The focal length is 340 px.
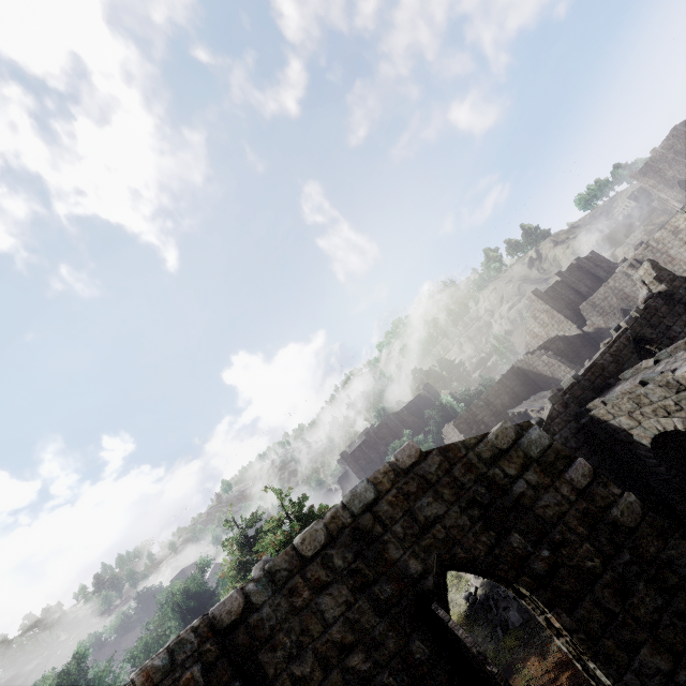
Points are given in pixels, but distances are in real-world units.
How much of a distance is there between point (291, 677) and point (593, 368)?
15.3 metres

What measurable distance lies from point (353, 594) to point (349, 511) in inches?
50.6

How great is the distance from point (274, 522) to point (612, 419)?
13332 millimetres

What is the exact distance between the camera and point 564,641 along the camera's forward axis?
576 centimetres

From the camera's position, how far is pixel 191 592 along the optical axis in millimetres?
32500

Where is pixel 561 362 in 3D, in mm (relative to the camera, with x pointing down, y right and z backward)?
(1826, 20082, -31578)

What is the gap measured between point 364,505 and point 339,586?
138 centimetres

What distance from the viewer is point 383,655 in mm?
5562

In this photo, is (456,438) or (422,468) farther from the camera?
(456,438)

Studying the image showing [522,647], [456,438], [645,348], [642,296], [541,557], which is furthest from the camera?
[456,438]

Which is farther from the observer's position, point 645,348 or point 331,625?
point 645,348

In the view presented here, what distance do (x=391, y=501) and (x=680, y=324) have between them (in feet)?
58.9

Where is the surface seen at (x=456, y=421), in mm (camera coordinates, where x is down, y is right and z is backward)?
(7695, 11045, -33500)

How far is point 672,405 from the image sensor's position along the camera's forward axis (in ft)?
33.2

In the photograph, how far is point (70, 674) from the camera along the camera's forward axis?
87.8 feet

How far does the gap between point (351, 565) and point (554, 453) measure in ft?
15.0

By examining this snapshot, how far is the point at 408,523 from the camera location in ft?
21.1

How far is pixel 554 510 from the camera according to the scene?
21.3 ft

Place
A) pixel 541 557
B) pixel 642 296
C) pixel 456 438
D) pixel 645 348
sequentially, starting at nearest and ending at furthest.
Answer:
pixel 541 557
pixel 645 348
pixel 642 296
pixel 456 438

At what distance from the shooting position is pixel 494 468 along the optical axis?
22.5 feet

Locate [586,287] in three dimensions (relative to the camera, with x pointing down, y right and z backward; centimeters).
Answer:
(-681, 3010, -4234)

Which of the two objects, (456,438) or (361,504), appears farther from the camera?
(456,438)

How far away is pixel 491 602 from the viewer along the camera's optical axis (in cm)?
1602
